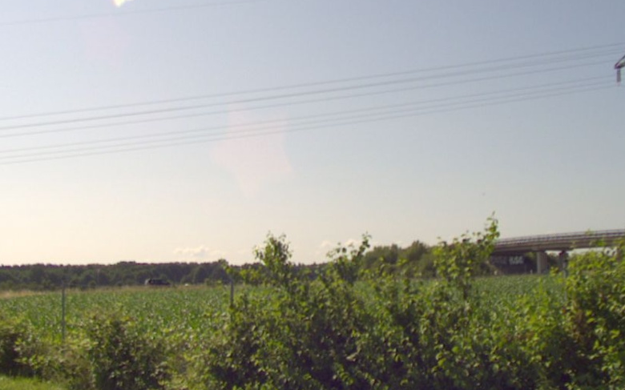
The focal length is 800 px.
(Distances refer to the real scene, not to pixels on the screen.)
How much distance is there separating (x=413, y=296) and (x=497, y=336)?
1172 millimetres

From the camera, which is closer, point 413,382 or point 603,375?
point 603,375

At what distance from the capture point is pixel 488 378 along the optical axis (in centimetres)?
798

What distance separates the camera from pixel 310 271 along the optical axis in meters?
10.2

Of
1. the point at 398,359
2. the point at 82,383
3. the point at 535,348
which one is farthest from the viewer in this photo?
the point at 82,383

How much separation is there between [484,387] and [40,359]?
10.2 metres

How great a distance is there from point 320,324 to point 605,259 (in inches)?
128

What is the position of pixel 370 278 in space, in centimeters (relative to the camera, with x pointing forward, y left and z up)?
(913, -66, -92)

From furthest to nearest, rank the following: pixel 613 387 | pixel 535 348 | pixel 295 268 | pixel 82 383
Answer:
pixel 82 383
pixel 295 268
pixel 535 348
pixel 613 387

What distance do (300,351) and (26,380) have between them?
25.7ft

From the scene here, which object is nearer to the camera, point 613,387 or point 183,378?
point 613,387

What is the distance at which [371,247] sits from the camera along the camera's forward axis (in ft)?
32.3

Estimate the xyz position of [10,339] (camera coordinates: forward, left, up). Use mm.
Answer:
(15878, 6196, -2842)

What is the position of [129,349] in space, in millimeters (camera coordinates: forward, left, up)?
(12792, 3009, -2445)

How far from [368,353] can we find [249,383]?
6.55 ft

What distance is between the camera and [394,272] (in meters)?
9.11

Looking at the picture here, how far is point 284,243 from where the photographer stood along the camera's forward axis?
10.4 metres

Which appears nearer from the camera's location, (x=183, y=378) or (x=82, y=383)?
(x=183, y=378)

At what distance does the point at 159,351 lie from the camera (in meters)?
12.5

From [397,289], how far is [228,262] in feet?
7.86

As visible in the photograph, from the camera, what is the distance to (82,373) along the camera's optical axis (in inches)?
524

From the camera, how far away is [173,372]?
1210 centimetres

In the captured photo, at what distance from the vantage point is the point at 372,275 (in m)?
8.99
